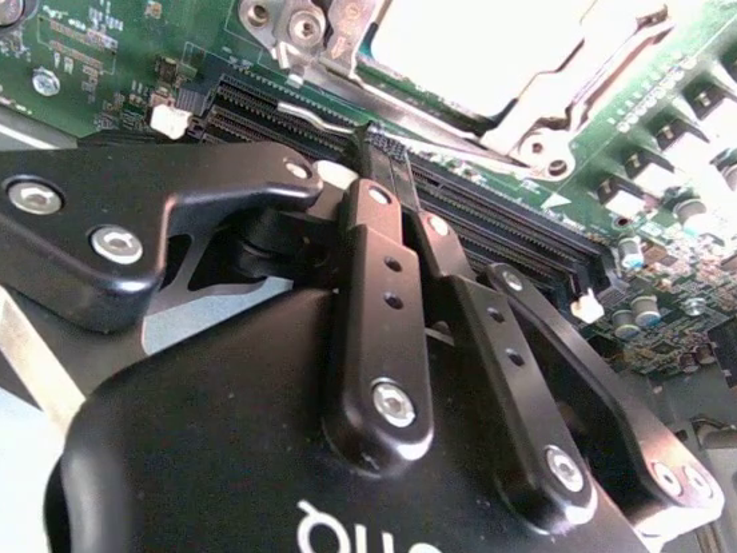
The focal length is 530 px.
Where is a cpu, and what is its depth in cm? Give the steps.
Position in the image: (462, 40)
Edge pixels: (374, 58), (565, 58)
Span in pixels = 565 − 374 = 191 px
Physical span ≈ 4.5 cm
Depth = focal length × physical span ÷ span in pixels = 530 × 4.5 ÷ 191 = 12.5 cm
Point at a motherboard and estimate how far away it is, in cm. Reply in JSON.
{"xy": [90, 55], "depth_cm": 14.9}
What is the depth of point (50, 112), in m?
0.165
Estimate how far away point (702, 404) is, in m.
0.207
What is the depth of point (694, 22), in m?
0.121
